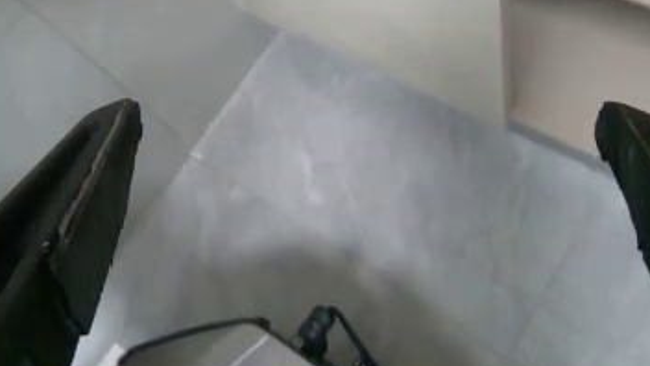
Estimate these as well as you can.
**Question:** In terms of distance from the camera, does the surface at (x=111, y=71) exceed the surface at (x=268, y=165)?
**Answer:** no

**Question:** The surface at (x=19, y=41) is how far from the camera, in cm? Round it.
**Answer:** 64 cm or so.

**Question:** When you look at this picture and think about how far things are from the camera, which would you say is nearer, the surface at (x=34, y=30) or the surface at (x=290, y=196)?
**Answer:** The nearer one is the surface at (x=34, y=30).

**Question:** camera to the surface at (x=534, y=311) distance pls
(Unit: cm) Round it.
**Answer:** 76 cm.

